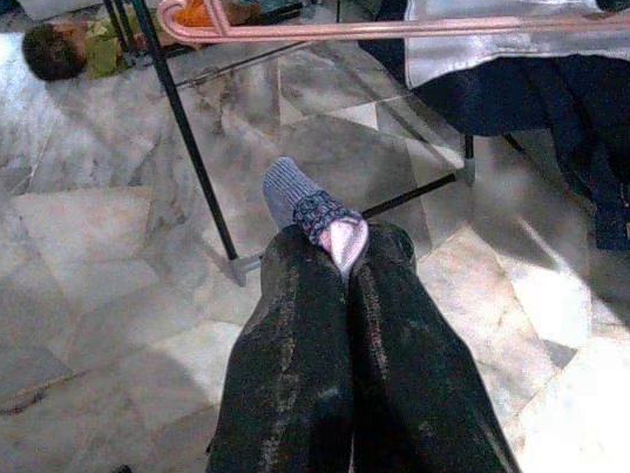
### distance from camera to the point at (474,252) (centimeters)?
Around 85.6 centimeters.

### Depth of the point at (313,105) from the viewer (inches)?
42.1 inches.

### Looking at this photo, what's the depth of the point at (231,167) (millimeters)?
Around 962 millimeters.

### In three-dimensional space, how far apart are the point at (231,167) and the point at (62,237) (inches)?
They're about 13.6 inches apart.

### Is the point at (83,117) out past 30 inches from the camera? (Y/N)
Y

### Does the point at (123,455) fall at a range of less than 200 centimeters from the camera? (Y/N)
Y

